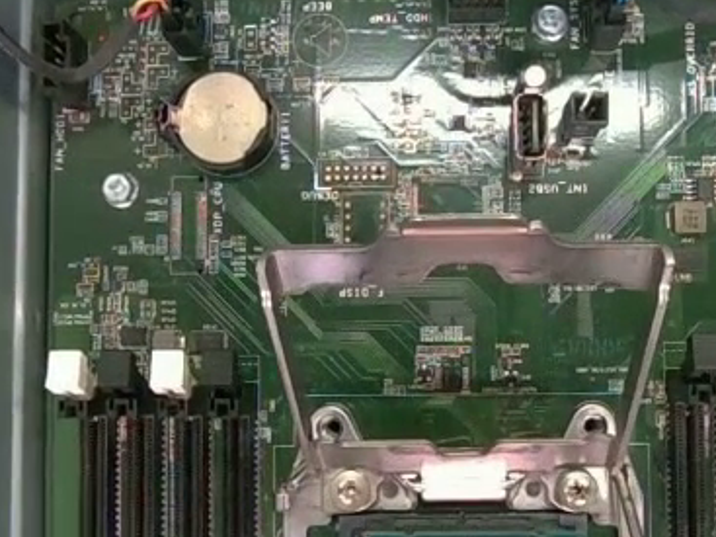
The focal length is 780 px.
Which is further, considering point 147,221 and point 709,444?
point 147,221

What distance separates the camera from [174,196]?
0.575 feet

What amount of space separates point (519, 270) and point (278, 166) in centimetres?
5.7

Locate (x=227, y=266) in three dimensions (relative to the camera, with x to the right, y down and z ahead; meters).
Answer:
(-0.028, 0.000, 0.172)

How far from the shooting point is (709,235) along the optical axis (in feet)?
0.528

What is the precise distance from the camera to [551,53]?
17.0cm

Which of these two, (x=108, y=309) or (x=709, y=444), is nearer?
(x=709, y=444)

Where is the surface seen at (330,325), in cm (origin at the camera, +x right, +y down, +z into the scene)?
(-0.6, 1.2, 16.8)

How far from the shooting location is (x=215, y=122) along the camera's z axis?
0.560 ft

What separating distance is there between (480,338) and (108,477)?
84 mm

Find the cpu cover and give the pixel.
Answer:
(463, 254)

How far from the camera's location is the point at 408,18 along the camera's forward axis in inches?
6.87

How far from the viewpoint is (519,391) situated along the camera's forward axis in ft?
0.528

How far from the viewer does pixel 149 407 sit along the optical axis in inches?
6.36

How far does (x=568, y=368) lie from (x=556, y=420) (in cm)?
1.1

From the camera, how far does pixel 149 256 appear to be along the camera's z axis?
17.4cm

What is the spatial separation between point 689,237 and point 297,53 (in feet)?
0.309
